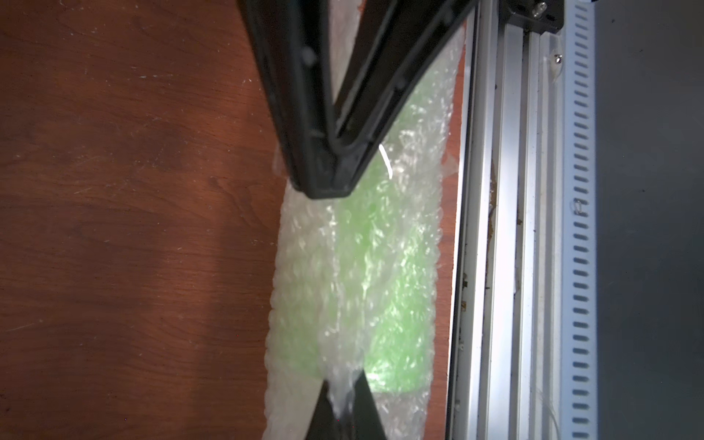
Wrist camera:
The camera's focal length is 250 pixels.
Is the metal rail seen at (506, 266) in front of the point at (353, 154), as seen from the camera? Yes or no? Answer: No.
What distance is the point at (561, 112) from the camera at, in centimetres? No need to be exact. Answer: 25 centimetres.
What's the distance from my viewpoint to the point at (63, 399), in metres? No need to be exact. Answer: 0.15 metres.
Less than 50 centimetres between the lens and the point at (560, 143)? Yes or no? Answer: Yes.
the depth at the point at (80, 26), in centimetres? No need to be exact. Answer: 18 centimetres.
